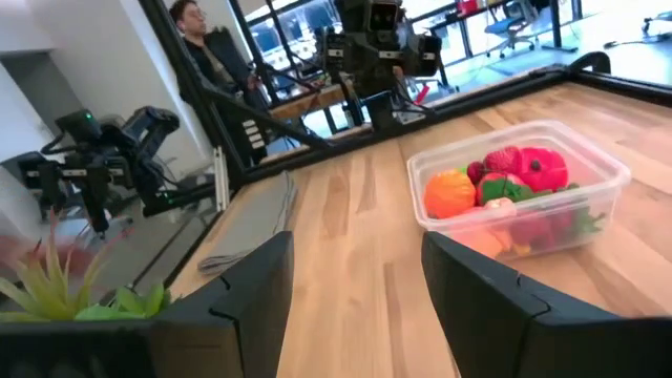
Which is closer to where the photo was taken from, the spot at pixel 567,302 or the spot at pixel 429,227? The spot at pixel 567,302.
Assess if the spot at pixel 573,281 is at a larger distance from the camera than the spot at pixel 630,158. Return a boolean. False
I'd like to know the distance between the spot at pixel 630,158 and the spot at pixel 567,302. (Unit: mm) 441 millimeters.
Tell me which of the spot at pixel 590,41 and the spot at pixel 148,165 is more distant from the lens. The spot at pixel 590,41.
I'd like the distance from the camera to the spot at pixel 547,174. (Unit: mm) 346 millimeters.
Based on this photo, what's the distance between the spot at pixel 590,41 and the spot at pixel 429,227? (Unit: mm) 4500 millimeters.
